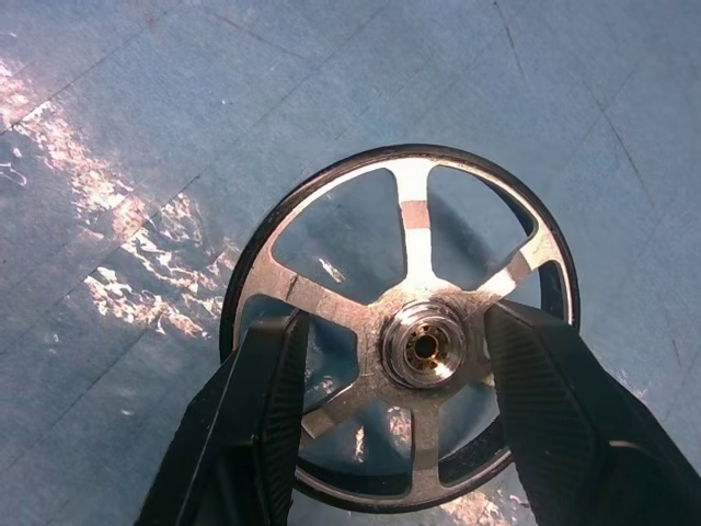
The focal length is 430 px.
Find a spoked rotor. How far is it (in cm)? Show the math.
Location: (422, 350)
Opposite edges: (319, 172), (497, 473)
Apparent size = sqrt((497 - 319)**2 + (473 - 172)**2) = 350 px
True size ~ 8.3 cm
Distance = focal length * true size / apparent size = 430 * 8.3 / 350 = 10.2 cm
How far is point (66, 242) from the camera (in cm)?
11.0
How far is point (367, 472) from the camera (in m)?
0.118
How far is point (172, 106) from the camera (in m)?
0.126
